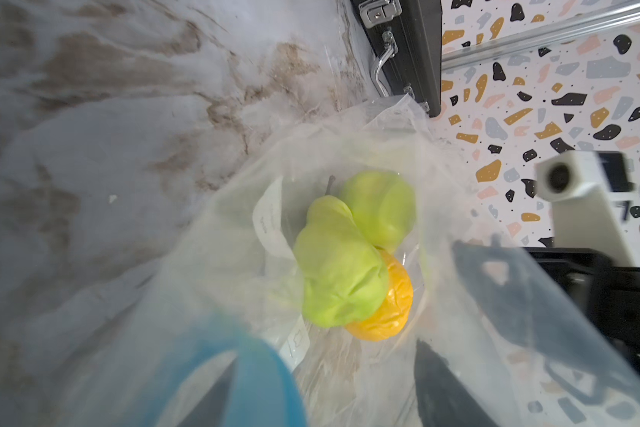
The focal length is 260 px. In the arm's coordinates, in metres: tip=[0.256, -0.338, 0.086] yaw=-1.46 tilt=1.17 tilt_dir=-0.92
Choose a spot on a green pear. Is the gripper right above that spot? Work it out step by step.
Green pear: at (343, 266)
Spot straight below the gripper: (208, 322)
Error right in the image ≈ 0.048 m
Error up in the image ≈ 0.021 m
Image right, in the arm's axes = (cos(yaw), sin(yaw)) = (cos(-1.46), sin(-1.46)) = (0.111, -0.994)
Image up, in the arm's axes = (-sin(yaw), cos(yaw)) = (0.994, 0.111)
Move = error right * image right + error up * image up = 0.048 * (0.111, -0.994) + 0.021 * (0.994, 0.111) = (0.026, -0.045) m
New position = tip + move = (0.256, -0.338) + (0.026, -0.045) = (0.282, -0.383) m
Length of the move = sqrt(0.026^2 + (-0.045)^2) = 0.052 m
Lined up (within 0.02 m)? 0.052 >= 0.02, so no
